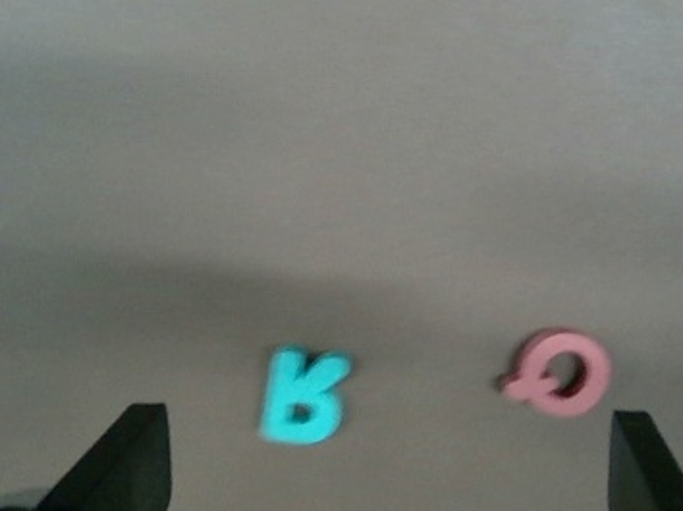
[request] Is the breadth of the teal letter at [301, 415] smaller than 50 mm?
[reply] Yep.
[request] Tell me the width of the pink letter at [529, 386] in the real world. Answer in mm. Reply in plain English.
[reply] It's about 35 mm across.
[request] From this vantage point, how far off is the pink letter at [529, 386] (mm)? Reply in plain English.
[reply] Approximately 272 mm.
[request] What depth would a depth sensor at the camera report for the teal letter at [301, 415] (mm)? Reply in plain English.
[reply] The depth is 271 mm.
